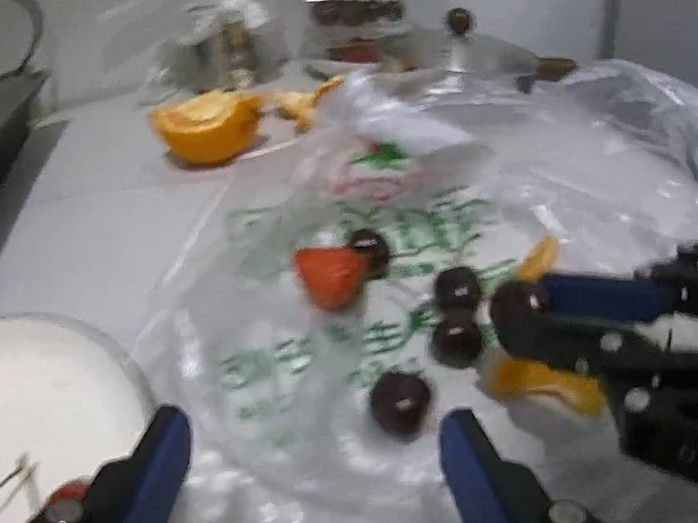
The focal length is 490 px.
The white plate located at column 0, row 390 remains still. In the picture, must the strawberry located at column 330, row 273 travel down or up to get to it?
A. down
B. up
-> A. down
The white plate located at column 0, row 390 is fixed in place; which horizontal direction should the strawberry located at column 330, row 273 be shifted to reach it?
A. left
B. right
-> A. left
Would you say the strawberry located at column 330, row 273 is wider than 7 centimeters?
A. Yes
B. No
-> B. No
